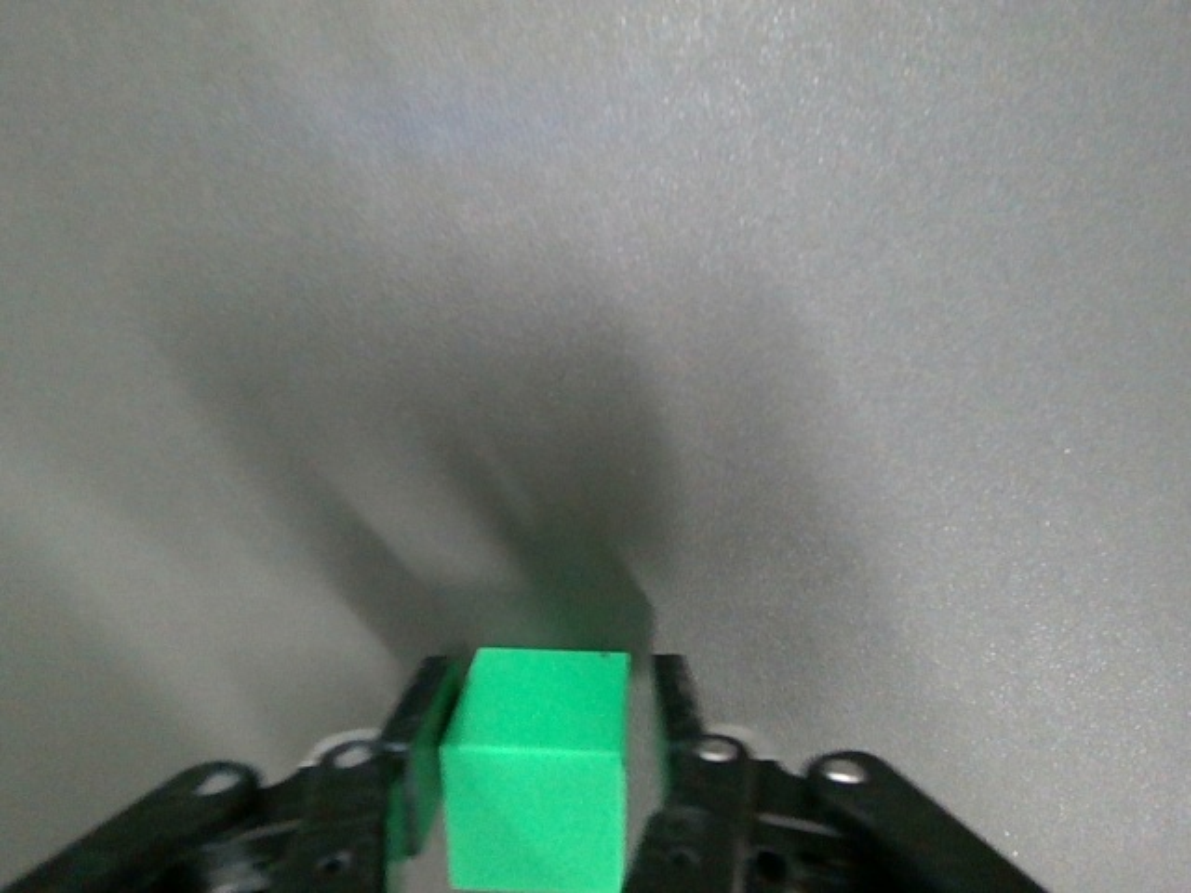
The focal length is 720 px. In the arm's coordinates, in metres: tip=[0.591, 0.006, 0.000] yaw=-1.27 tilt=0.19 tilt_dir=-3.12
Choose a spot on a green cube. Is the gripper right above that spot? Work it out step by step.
Green cube: pixel (531, 752)
Spot straight below the gripper: (556, 727)
Gap right in the picture ~ 0.000 m
Gap up in the picture ~ 0.018 m (measured parallel to the ground, though from here the point appears below the landing spot)
Picture right, in the arm's axes = (cos(yaw), sin(yaw)) = (cos(-1.27), sin(-1.27)) = (0.296, -0.955)
Picture up, in the arm's axes = (-sin(yaw), cos(yaw)) = (0.955, 0.296)
Move = gap right * picture right + gap up * picture up = 0.000 * (0.296, -0.955) + 0.018 * (0.955, 0.296) = (0.017, 0.005) m
Goal = tip + move = (0.591, 0.006) + (0.017, 0.005) = (0.608, 0.011) m
Length of the move = sqrt(0.017**2 + 0.005**2) = 0.018 m
Lined up (within 0.02 m)? 0.018 < 0.02, so yes
